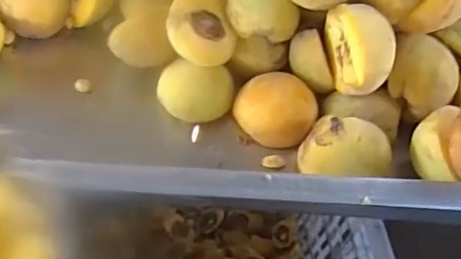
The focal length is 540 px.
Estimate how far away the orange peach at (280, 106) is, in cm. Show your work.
Endpoints: (232, 110), (319, 110)
Real span ≈ 7.0 cm
Span in the image = 319 - 232 = 87 px
Depth = focal length * real span / span in the image = 540 * 7.0 / 87 = 43.4 cm
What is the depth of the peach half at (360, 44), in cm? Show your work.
Endpoints: (360, 3), (360, 95)
Real span ≈ 7.1 cm
Span in the image = 95 - 3 = 92 px
Depth = focal length * real span / span in the image = 540 * 7.1 / 92 = 41.7 cm
